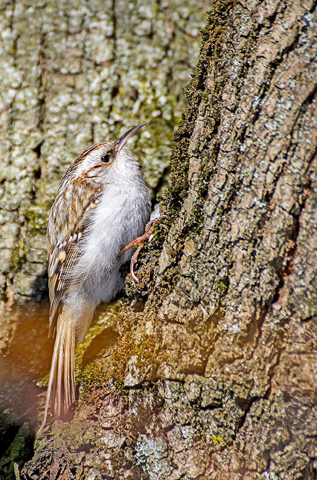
How long is it, the bird at x=89, y=250? Use a full sentence. Answer: In the real world, the longest dimension of the bird at x=89, y=250 is about 120 mm.
How far does the camera sit from the bird at x=89, y=250? Use a full sentence. Answer: The range from the camera to the bird at x=89, y=250 is 210 mm.
